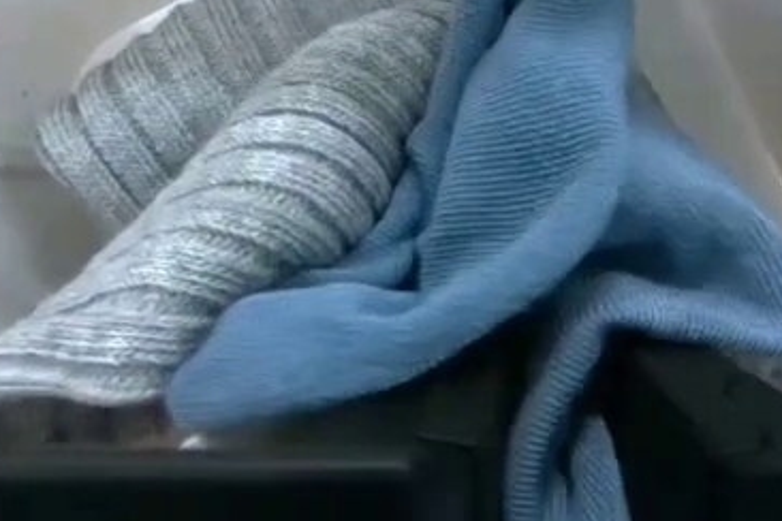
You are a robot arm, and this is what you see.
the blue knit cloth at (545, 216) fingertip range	31 mm.
